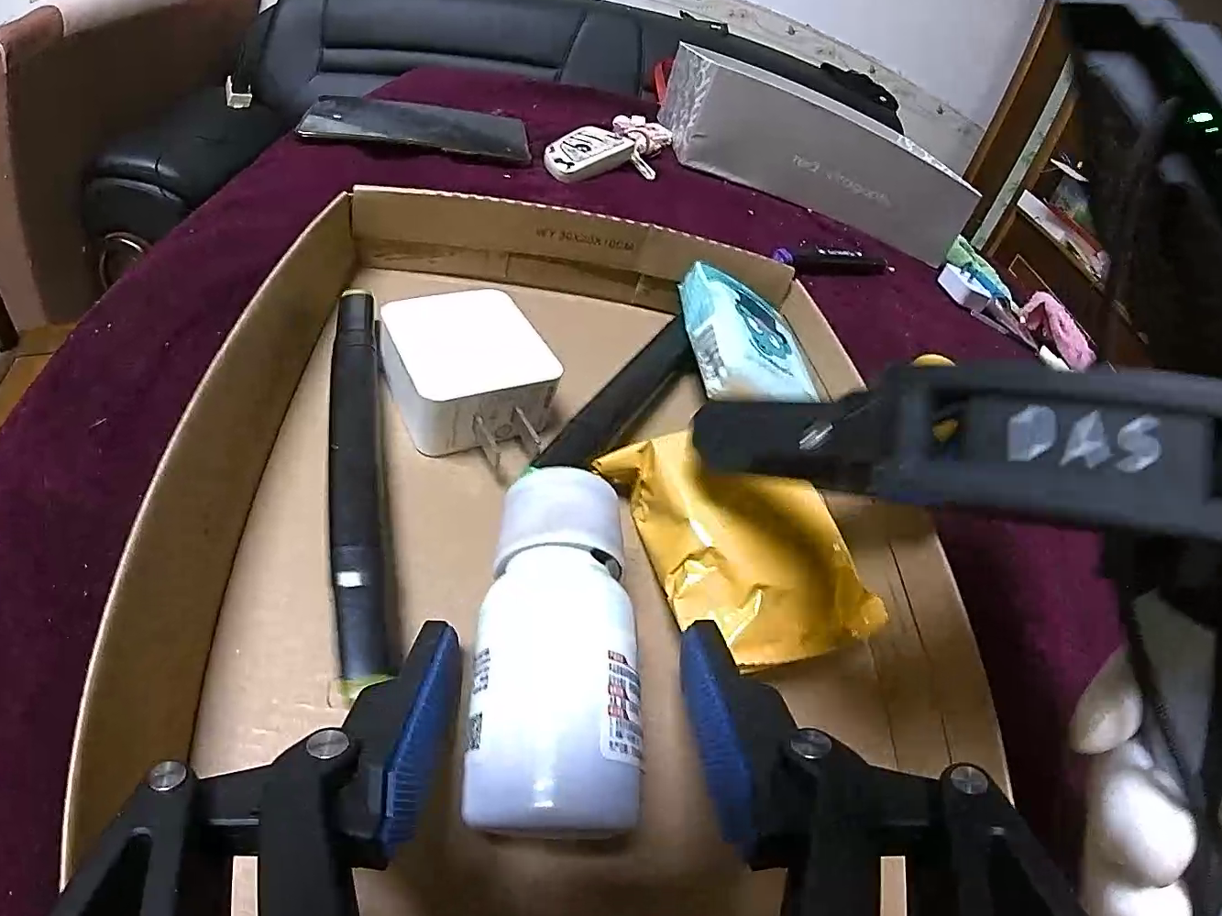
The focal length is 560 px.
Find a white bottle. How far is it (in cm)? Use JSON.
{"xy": [553, 664], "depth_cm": 9.8}
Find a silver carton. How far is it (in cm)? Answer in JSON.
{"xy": [810, 149], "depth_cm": 35.5}
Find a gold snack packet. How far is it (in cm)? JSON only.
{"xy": [746, 552], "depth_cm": 12.8}
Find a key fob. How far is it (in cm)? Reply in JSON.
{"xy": [589, 149], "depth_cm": 32.2}
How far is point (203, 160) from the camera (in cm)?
76.5
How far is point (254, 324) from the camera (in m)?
0.133
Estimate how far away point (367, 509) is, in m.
0.128
